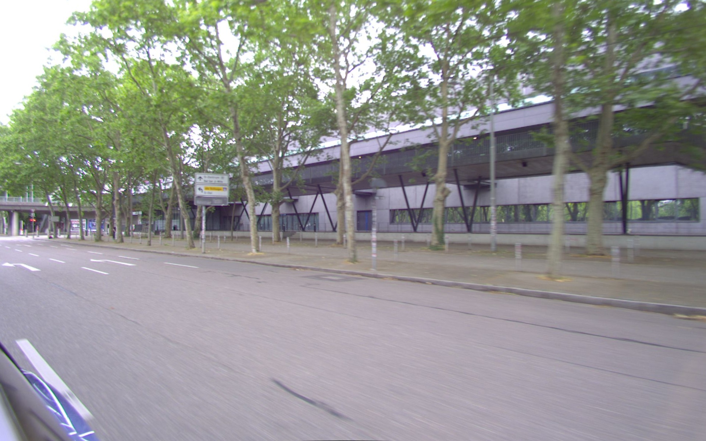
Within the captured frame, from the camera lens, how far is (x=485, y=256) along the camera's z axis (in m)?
17.1

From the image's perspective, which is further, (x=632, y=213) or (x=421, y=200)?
(x=421, y=200)

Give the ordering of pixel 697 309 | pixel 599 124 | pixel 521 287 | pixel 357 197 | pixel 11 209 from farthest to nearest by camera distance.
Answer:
pixel 11 209
pixel 357 197
pixel 599 124
pixel 521 287
pixel 697 309

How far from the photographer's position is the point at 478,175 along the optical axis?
2994 cm

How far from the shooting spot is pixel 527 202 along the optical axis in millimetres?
34248

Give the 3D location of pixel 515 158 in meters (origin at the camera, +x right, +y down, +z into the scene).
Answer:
(10.71, -3.77, 23.43)

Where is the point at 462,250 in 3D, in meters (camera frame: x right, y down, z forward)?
(6.58, 1.72, 21.12)

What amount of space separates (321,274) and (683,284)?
10.1 metres

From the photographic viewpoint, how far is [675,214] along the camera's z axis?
27491 millimetres

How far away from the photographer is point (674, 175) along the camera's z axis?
27464 millimetres

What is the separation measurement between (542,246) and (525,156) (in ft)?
18.2

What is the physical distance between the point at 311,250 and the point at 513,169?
15967mm

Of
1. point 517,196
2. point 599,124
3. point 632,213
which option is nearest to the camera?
point 599,124

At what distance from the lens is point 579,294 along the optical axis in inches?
327

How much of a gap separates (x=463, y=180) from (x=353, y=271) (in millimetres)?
23193

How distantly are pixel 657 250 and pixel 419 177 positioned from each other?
17065 mm

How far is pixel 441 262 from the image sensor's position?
1516 cm

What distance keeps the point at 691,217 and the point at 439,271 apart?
1041 inches

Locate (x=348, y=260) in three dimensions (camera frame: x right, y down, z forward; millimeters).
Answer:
(40, 1813, 16656)

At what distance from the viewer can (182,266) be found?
584 inches

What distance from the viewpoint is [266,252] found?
22.5 m

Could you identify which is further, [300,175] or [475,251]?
[300,175]

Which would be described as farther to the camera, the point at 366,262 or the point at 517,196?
the point at 517,196
